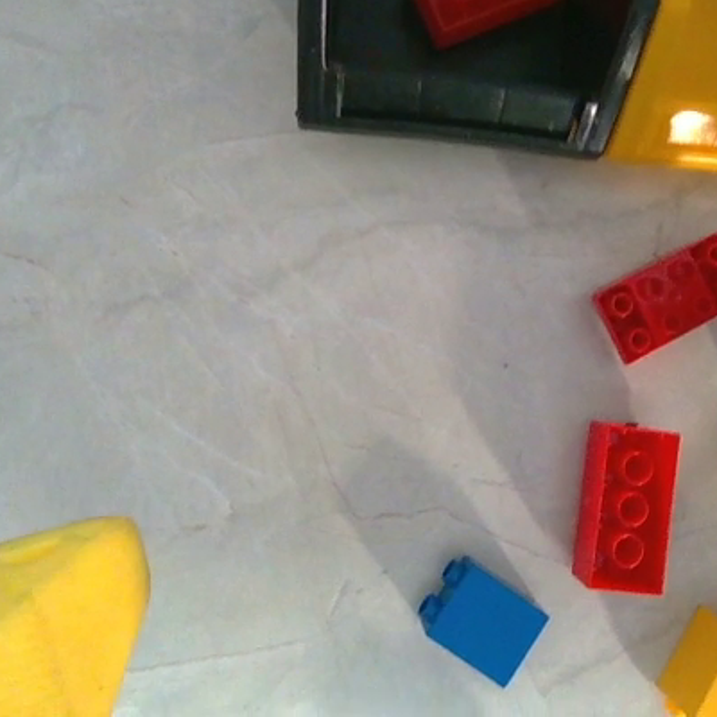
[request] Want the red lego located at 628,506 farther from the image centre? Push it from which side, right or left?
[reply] left
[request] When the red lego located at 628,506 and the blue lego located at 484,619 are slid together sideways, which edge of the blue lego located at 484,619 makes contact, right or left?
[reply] right
